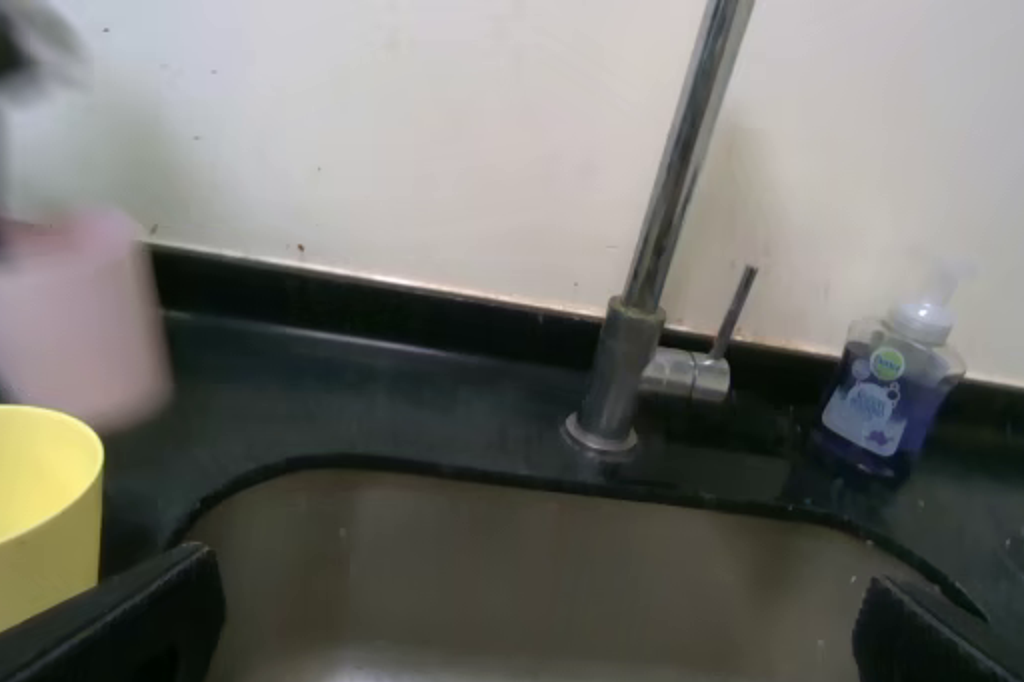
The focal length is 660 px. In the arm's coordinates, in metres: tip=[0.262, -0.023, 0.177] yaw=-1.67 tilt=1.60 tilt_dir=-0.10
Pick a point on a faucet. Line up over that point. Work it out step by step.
Faucet: pixel (673, 239)
Going straight down, the gripper lands: below the picture
Gap right in the picture ≈ 0.074 m
Gap up in the picture ≈ 0.289 m
Picture right, in the arm's axes = (cos(yaw), sin(yaw)) = (cos(-1.67), sin(-1.67)) = (-0.099, -0.995)
Picture up, in the arm's axes = (-sin(yaw), cos(yaw)) = (0.995, -0.099)
Move = gap right * picture right + gap up * picture up = 0.074 * (-0.099, -0.995) + 0.289 * (0.995, -0.099) = (0.280, -0.102) m
New position = tip + move = (0.262, -0.023) + (0.280, -0.102) = (0.542, -0.125) m
Distance to move = sqrt(0.280^2 + (-0.102)^2) = 0.298 m
Lined up before moving (within 0.02 m)? 0.298 >= 0.02, so no
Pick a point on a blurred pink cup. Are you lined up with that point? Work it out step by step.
Blurred pink cup: pixel (75, 319)
Going straight down, the gripper lands: below the picture
Gap right in the picture ≈ -0.194 m
Gap up in the picture ≈ 0.179 m
Picture right, in the arm's axes = (cos(yaw), sin(yaw)) = (cos(-1.67), sin(-1.67)) = (-0.099, -0.995)
Picture up, in the arm's axes = (-sin(yaw), cos(yaw)) = (0.995, -0.099)
Move = gap right * picture right + gap up * picture up = -0.194 * (-0.099, -0.995) + 0.179 * (0.995, -0.099) = (0.197, 0.175) m
New position = tip + move = (0.262, -0.023) + (0.197, 0.175) = (0.459, 0.152) m
Distance to move = sqrt(0.197^2 + 0.175^2) = 0.264 m
Lined up (within 0.02 m)? 0.264 >= 0.02, so no
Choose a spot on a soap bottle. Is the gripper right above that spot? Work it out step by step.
Soap bottle: pixel (887, 391)
Going straight down, the gripper lands: below the picture
Gap right in the picture ≈ 0.245 m
Gap up in the picture ≈ 0.308 m
Picture right, in the arm's axes = (cos(yaw), sin(yaw)) = (cos(-1.67), sin(-1.67)) = (-0.099, -0.995)
Picture up, in the arm's axes = (-sin(yaw), cos(yaw)) = (0.995, -0.099)
Move = gap right * picture right + gap up * picture up = 0.245 * (-0.099, -0.995) + 0.308 * (0.995, -0.099) = (0.282, -0.274) m
New position = tip + move = (0.262, -0.023) + (0.282, -0.274) = (0.544, -0.297) m
Distance to move = sqrt(0.282^2 + (-0.274)^2) = 0.393 m
Lined up (within 0.02 m)? 0.393 >= 0.02, so no
